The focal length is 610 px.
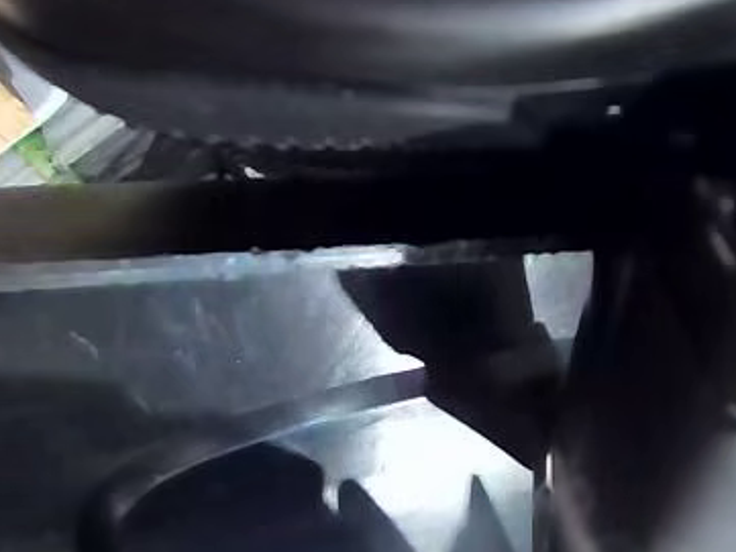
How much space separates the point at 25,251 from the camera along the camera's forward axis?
9.5cm

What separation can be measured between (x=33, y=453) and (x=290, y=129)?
11.3cm

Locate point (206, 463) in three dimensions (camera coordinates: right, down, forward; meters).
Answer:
(-0.039, 0.046, 0.152)

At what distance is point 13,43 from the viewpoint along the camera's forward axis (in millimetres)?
70

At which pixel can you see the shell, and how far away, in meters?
(80,400), 0.136 meters

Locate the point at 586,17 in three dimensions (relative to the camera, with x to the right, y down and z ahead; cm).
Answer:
(1.7, -2.0, 4.9)

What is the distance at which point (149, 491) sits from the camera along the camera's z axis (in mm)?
149

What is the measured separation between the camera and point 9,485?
0.15 m

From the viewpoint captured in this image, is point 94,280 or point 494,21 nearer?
point 494,21

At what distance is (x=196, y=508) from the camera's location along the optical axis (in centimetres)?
15.5

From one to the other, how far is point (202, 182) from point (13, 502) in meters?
0.10

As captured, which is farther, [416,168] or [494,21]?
[416,168]

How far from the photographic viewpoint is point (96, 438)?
141 mm

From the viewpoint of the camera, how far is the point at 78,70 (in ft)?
0.22

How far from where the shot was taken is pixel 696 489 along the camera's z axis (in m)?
0.06

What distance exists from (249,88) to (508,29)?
0.080 ft

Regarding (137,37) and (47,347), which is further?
(47,347)

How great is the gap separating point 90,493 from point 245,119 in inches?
4.68
